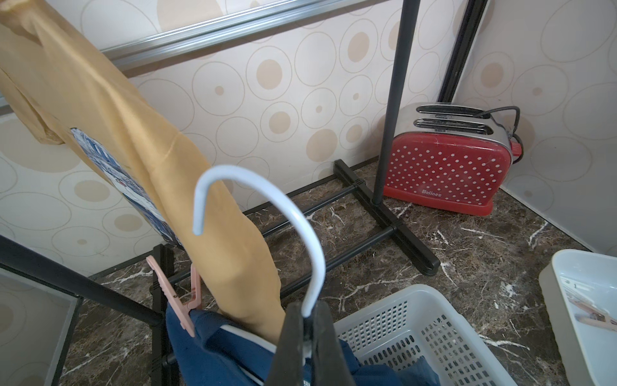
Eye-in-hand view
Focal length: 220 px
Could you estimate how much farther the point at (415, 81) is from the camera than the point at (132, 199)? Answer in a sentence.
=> The depth of the point at (415, 81) exceeds that of the point at (132, 199) by 0.302 meters.
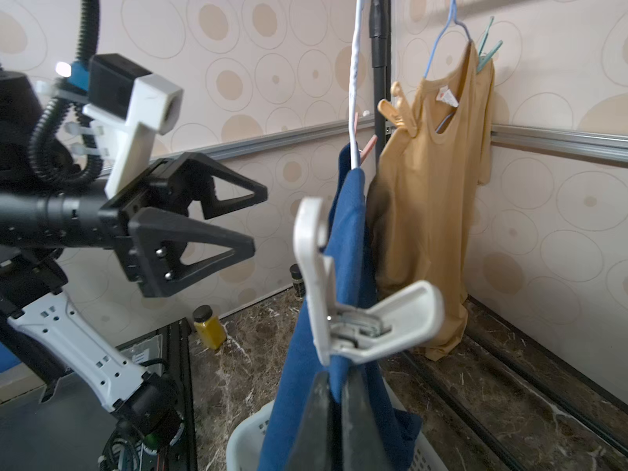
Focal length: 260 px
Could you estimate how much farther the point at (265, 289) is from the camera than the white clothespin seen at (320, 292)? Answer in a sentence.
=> The depth of the point at (265, 289) exceeds that of the white clothespin seen at (320, 292) by 0.824 meters.
